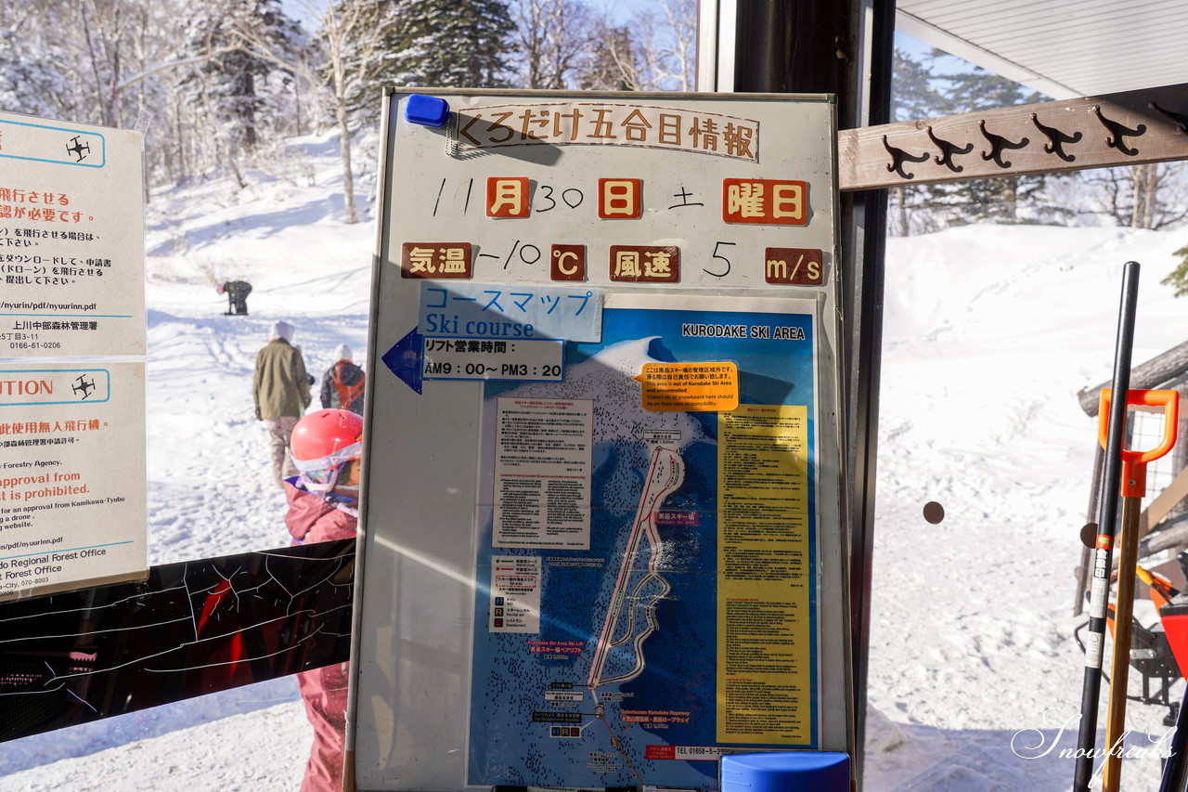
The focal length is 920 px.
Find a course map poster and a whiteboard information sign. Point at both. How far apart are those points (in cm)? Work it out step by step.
Course map poster: at (658, 555), depth ≈ 129.3 cm
Whiteboard information sign: at (600, 444), depth ≈ 130.9 cm
Offset across the image ≈ 17.6 cm
Depth offset = 130.9 − 129.3 = 1.6 cm
Total distance = √(offset across the image² + depth offset²) = √(17.6² + 1.6²) = 17.7 cm
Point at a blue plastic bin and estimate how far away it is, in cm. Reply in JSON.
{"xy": [785, 772], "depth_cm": 120.5}
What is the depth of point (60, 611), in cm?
139.1
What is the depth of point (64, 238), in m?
1.35
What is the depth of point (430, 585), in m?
1.29
